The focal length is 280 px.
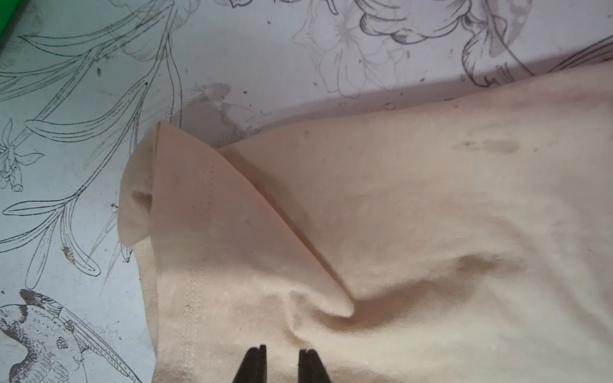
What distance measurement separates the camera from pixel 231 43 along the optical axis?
147mm

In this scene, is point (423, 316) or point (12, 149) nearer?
point (423, 316)

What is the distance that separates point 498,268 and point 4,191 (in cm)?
27.4

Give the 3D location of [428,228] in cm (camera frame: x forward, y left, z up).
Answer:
(13.5, -5.6, -1.6)

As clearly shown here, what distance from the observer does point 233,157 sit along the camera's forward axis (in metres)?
0.14

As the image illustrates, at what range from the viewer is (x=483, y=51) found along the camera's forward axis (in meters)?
0.14

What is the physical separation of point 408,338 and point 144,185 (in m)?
0.15

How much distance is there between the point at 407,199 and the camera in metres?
0.14

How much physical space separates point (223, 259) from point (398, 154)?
9.9cm

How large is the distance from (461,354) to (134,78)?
21.2 cm

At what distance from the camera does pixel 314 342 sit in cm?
13.8

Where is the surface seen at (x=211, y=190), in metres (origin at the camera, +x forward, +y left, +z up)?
(0.136, 0.048, 0.000)

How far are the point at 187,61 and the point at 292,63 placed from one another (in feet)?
0.18

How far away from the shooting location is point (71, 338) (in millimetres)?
160

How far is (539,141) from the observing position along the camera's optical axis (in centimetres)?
13.4

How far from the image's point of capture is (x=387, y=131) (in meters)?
0.14

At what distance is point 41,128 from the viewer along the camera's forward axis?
0.502 ft

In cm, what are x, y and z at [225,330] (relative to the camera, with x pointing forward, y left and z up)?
(14.6, 4.4, -7.1)

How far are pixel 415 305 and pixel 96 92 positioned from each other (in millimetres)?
198
